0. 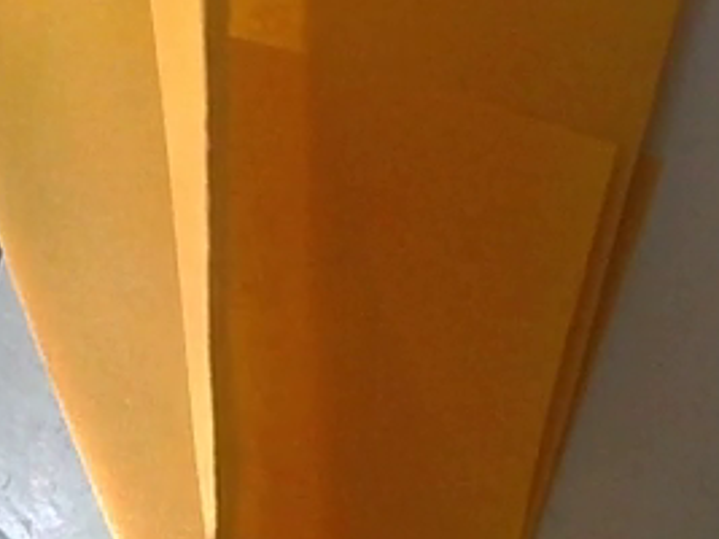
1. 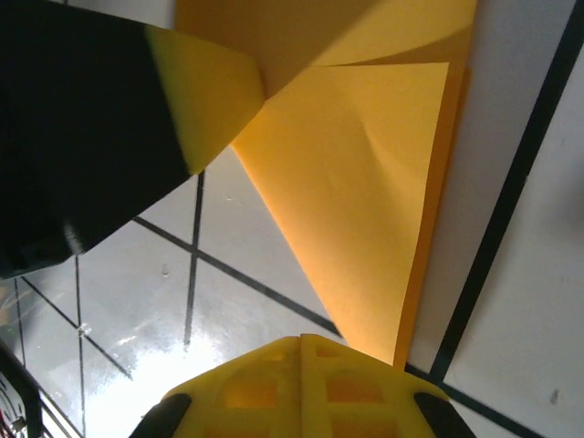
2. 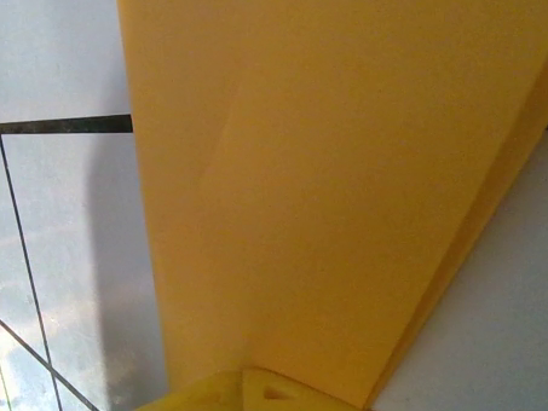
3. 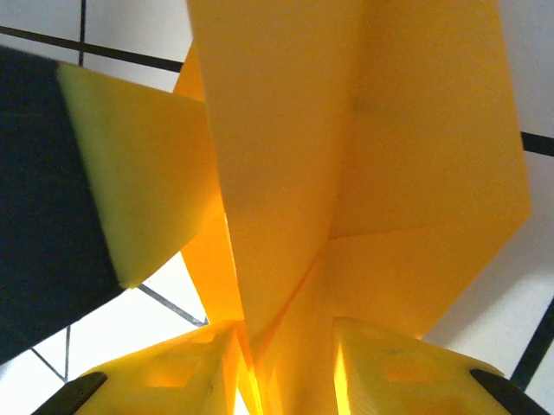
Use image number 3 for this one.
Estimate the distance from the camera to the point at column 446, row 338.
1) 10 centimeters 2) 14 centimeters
1

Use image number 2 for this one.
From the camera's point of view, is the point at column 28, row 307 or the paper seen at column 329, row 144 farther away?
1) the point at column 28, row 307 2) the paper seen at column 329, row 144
1

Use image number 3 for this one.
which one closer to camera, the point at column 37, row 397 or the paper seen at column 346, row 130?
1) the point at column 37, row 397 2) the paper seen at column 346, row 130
2

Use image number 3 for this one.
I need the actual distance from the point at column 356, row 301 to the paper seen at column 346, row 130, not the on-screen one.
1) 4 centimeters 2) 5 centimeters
2

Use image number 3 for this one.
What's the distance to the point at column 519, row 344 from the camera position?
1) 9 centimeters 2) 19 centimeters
1

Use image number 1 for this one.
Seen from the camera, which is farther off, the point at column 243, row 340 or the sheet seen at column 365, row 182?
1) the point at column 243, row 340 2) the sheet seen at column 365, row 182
1

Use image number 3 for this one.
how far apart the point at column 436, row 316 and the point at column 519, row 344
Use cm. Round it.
2 centimeters

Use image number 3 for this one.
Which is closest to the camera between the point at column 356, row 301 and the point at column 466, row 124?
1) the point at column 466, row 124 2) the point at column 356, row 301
1

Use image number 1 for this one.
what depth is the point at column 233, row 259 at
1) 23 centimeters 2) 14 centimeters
2

